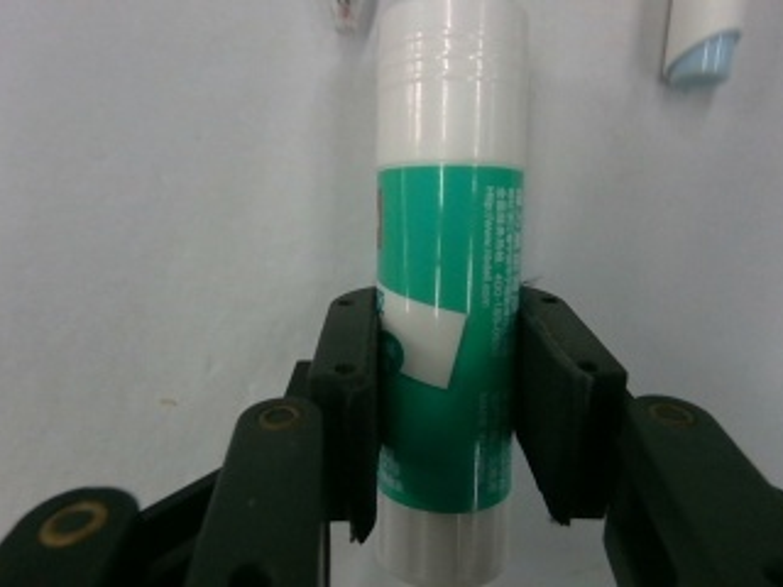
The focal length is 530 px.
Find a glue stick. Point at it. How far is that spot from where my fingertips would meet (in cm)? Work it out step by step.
Where the fingertips would meet: pixel (444, 329), depth ≈ 11.4 cm
Glue stick: pixel (451, 50), depth ≈ 7.3 cm
Forward = object depth − fingertip depth = 7.3 − 11.4 = -4.1 cm
Right of the fingertips ≈ -0.2 cm
Down from the fingertips ≈ -4.1 cm
Total distance = √(forward² + right² + down²) = √((-4.1)² + (-0.2)² + (-4.1)²) = 5.8 cm
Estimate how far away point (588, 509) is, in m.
0.07
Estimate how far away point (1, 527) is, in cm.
12.1
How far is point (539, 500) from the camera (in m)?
0.12
